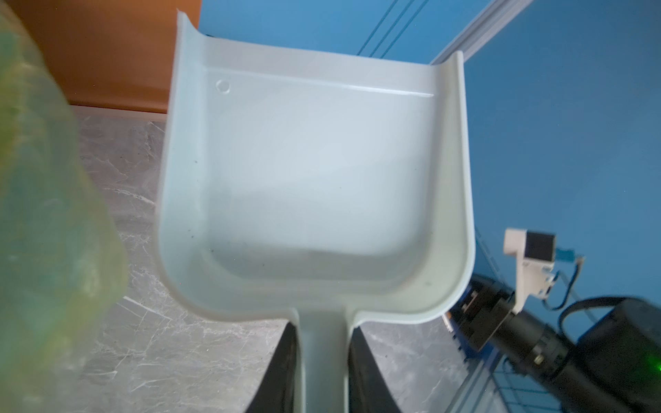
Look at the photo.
1. Identify the one closer to the camera: the point at column 294, row 210 or the point at column 571, row 63.
the point at column 294, row 210
2. Please report the distance between the lens and the dustpan at column 311, row 171.
12.0 cm
3. For the point at column 368, row 333 and the point at column 291, row 73, which is farther from the camera?
the point at column 368, row 333
4. How much distance separates the camera from the point at column 284, row 242?
11.6 cm
